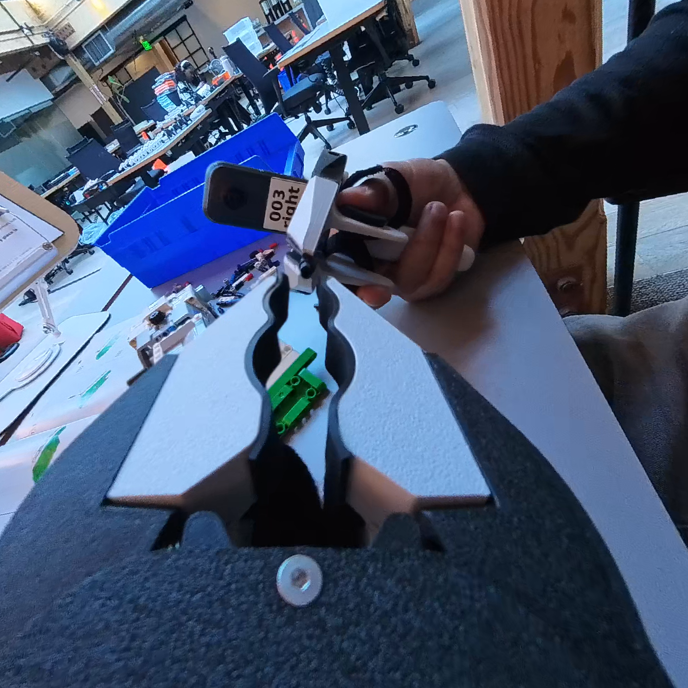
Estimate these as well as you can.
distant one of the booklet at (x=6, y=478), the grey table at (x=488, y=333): booklet
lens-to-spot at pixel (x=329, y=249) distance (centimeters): 21.6
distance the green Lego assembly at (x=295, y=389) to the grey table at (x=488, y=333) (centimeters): 13.6
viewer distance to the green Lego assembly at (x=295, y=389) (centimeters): 27.4
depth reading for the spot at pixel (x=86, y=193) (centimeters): 257.6
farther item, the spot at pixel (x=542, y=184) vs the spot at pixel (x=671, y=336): spot at pixel (x=671, y=336)
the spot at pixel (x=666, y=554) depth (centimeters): 15.5
